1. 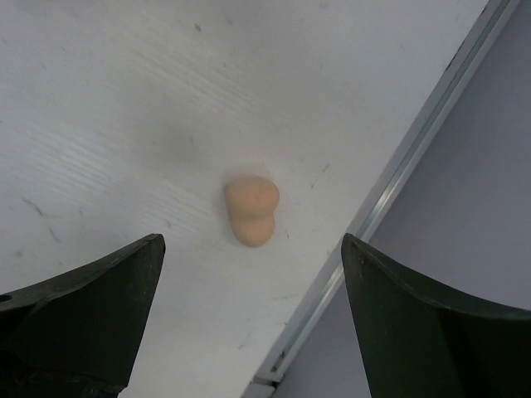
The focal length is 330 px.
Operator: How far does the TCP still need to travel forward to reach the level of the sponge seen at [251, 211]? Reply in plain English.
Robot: Approx. 5.8cm.
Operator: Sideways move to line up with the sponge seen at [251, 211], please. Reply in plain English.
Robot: From here, 0.4cm to the left.
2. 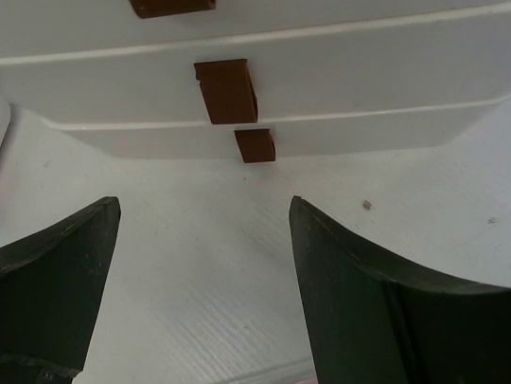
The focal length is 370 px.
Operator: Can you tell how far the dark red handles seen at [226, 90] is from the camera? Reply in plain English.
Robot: Roughly 14.6cm from the viewpoint.
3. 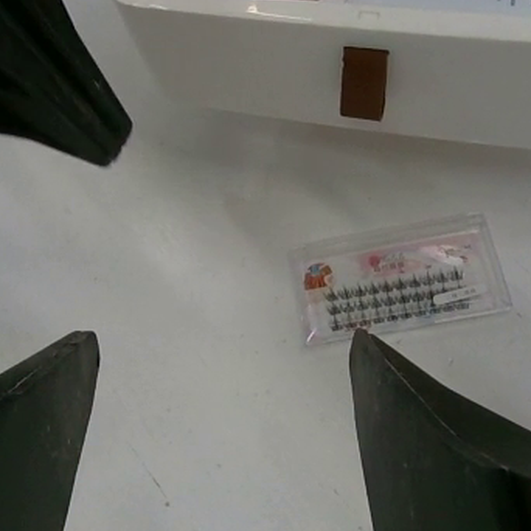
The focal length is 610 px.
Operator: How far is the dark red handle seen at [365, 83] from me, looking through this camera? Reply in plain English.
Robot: Approximately 28.1cm.
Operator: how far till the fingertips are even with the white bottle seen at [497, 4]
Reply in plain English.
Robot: The white bottle seen at [497, 4] is 19.1cm ahead.
